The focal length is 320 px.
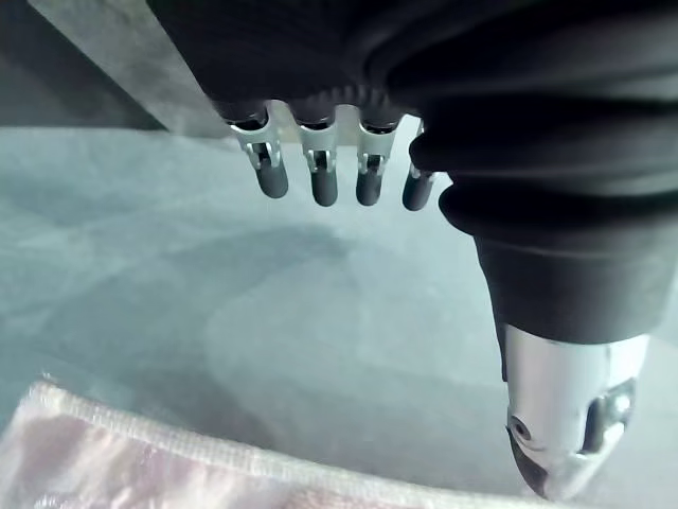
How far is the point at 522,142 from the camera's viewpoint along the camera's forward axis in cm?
5.2

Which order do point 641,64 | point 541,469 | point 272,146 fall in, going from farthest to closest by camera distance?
point 272,146 → point 541,469 → point 641,64

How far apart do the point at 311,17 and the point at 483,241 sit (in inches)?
2.32

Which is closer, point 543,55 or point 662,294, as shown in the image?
point 543,55

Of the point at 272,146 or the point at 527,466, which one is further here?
the point at 272,146

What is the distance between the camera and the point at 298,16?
0.066 metres

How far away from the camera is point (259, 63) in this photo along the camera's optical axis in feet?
0.263

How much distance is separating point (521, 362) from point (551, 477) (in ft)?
0.140

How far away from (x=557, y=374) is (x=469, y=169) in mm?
56

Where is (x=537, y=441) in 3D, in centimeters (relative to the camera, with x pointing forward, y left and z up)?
(9.2, -5.5, -5.1)

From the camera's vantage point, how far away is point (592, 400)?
0.079 m

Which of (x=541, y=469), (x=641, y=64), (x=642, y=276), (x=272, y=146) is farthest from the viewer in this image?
(x=272, y=146)

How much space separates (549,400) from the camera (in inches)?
3.28

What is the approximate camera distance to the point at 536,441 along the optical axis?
0.302ft

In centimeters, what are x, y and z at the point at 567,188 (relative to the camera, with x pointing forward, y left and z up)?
(5.5, -3.8, 1.3)

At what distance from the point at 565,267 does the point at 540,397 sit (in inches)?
1.66

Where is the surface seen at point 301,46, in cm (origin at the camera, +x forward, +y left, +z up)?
(7.2, 1.0, 4.9)

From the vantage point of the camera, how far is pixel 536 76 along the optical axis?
48 mm

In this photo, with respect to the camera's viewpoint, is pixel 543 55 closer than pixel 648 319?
Yes

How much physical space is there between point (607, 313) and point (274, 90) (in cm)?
10.1

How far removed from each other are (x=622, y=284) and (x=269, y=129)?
0.414 ft

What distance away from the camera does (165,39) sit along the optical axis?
0.548 ft

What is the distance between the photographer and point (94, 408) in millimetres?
128
